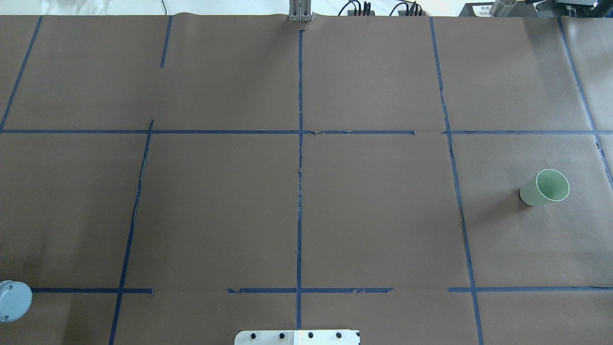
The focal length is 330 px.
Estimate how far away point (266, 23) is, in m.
1.030
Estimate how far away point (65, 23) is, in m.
1.026
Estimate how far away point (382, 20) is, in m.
1.033
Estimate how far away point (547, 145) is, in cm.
89.1
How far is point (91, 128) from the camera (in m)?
0.894
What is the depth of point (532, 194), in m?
0.786
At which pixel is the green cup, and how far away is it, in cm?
(550, 184), 80.7 cm
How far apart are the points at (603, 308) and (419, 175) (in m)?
0.493
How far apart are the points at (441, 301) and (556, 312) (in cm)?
25.4
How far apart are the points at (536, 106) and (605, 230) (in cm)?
35.6
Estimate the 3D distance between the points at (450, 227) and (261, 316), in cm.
49.1
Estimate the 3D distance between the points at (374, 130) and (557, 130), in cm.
49.7
